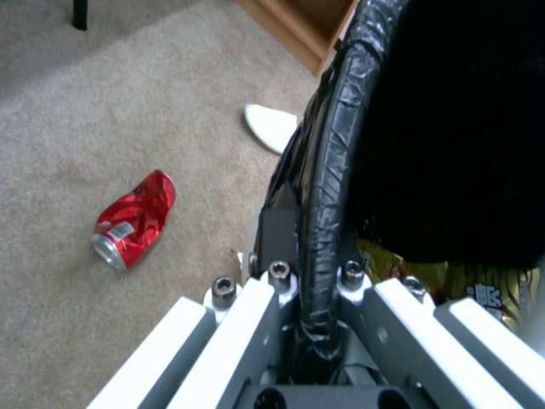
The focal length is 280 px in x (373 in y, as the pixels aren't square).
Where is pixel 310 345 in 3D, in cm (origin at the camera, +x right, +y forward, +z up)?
(1.3, 8.6, -3.4)

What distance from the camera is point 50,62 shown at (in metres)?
0.488

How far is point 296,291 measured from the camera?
3.55 inches

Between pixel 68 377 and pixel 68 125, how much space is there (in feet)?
0.985

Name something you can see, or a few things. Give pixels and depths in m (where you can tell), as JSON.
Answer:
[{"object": "crushed red can", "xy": [134, 218], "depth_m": 0.392}, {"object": "yellow snack wrapper", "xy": [483, 287]}]

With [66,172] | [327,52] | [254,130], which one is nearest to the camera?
[66,172]

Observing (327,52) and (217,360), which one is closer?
(217,360)

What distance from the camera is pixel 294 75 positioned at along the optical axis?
1002mm

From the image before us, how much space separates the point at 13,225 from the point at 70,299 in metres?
0.102

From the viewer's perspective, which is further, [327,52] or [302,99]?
[327,52]

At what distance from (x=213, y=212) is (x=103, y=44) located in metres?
0.365

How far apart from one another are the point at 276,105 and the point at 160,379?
81.2 cm

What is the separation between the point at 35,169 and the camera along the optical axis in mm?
392

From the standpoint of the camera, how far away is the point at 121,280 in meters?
0.384

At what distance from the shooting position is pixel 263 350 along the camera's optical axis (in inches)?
3.04

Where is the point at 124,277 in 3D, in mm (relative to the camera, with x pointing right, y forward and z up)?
(-207, 388, -80)

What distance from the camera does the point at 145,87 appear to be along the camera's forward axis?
0.582 meters

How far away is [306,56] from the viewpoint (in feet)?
3.519
